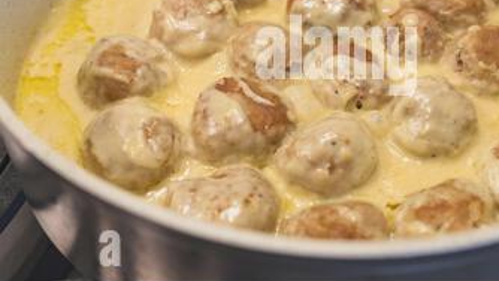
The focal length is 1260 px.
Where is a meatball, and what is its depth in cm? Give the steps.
Location: (227, 199)
Endpoints: (168, 193), (280, 202)
Apparent size = √((280 - 168)² + (202 - 193)²) = 112 px
Physical size ≈ 4.3 cm
Distance = focal length × physical size / apparent size = 1260 × 4.3 / 112 = 48.4 cm
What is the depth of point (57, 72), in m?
0.568
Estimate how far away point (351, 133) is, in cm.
50.7
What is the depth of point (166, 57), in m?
0.559
